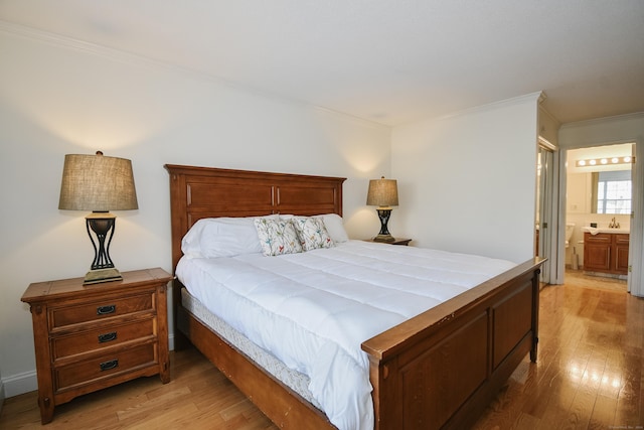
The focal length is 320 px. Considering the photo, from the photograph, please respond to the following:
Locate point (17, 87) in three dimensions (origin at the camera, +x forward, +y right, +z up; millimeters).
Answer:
(2047, -1975, 829)

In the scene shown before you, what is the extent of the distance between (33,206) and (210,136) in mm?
1369

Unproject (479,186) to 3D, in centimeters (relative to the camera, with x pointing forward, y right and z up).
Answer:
(382, 190, 34)

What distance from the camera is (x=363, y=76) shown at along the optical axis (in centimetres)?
284

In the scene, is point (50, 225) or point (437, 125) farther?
point (437, 125)

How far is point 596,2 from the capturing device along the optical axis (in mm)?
1787

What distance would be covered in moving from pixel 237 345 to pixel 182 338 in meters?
1.15

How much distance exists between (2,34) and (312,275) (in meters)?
2.47

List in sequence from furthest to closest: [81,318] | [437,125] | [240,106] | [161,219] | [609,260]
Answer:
[609,260] > [437,125] > [240,106] > [161,219] > [81,318]

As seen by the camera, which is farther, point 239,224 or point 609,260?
point 609,260

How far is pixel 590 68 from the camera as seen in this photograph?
269cm

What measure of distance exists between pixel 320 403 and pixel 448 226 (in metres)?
3.45

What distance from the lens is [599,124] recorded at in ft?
14.1

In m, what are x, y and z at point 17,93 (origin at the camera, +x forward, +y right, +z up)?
(2.05, -1.98, 0.79)

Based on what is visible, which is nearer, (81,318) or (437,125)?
(81,318)

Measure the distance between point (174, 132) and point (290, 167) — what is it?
4.03 feet

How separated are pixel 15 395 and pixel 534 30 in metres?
4.15

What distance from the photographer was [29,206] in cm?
209

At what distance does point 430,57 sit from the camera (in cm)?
248

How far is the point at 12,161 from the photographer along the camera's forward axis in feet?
6.67

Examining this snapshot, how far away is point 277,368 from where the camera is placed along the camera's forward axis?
4.80 ft

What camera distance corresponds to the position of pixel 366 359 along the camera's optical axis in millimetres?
1075

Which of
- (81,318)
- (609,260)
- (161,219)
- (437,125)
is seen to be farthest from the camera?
(609,260)
